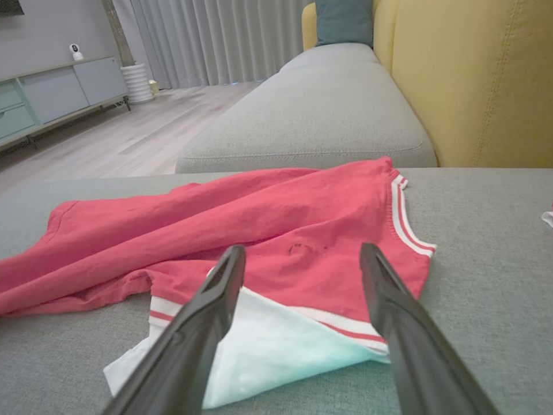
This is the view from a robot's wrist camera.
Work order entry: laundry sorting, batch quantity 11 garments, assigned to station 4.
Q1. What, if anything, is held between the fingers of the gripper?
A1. Nothing appears to be held.

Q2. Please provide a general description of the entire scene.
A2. A red garment with white striped trim and a white section lies on a grey upholstered surface, with two dark gripper fingers in the foreground. Behind it, a grey sofa seat extends beside a yellow backrest with a blue-grey cushion. In the background are a low cabinet, a pale wooden floor and grey curtains.

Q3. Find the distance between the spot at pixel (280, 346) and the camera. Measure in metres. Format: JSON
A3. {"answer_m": 0.15}

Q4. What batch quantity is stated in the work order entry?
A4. The stated batch quantity is 11 garments.

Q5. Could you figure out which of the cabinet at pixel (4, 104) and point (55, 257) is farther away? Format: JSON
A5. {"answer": "cabinet at pixel (4, 104)"}

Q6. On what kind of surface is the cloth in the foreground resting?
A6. The cloth is resting on a grey, fabric-upholstered sofa seat.

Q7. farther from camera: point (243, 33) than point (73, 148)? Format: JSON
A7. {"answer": true}

